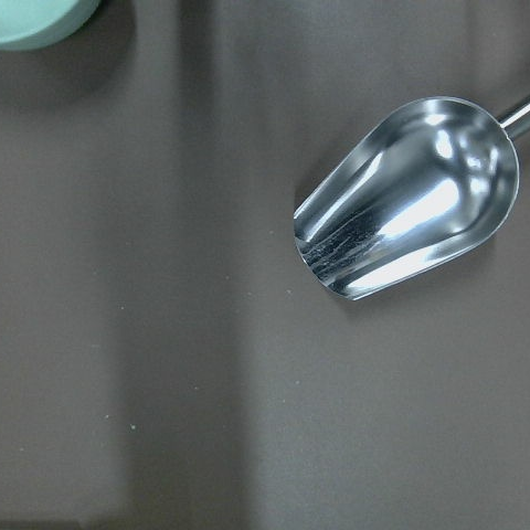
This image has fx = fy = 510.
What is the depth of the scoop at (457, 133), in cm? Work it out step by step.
Real size ~ 8.1 cm
Opposite edges: (422, 98), (517, 194)
Apparent size = sqrt((517 - 422)**2 + (194 - 98)**2) = 135 px
Distance = focal length * real size / apparent size = 510 * 8.1 / 135 = 30.6 cm
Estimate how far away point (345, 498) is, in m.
0.354
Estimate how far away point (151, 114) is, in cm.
34.5
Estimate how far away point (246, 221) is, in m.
0.348
